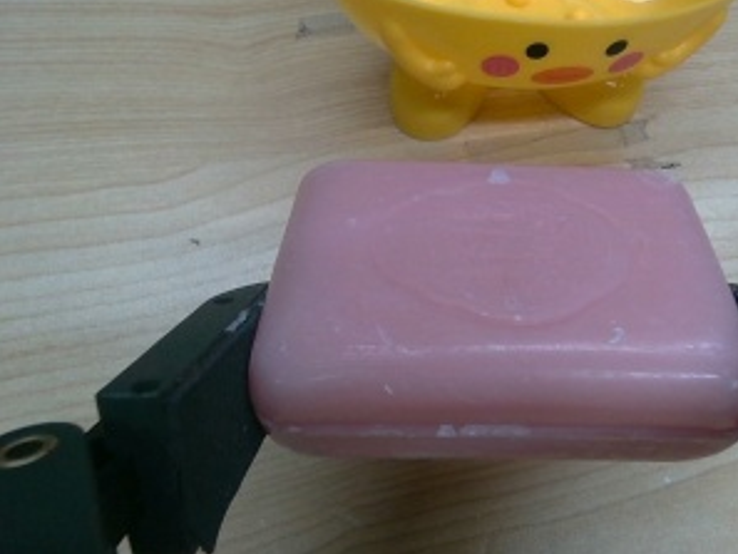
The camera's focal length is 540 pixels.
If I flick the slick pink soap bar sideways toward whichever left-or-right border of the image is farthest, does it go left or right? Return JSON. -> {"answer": "left"}
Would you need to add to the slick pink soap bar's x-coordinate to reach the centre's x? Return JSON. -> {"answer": "no"}
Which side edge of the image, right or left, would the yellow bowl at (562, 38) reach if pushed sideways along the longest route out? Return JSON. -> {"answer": "left"}
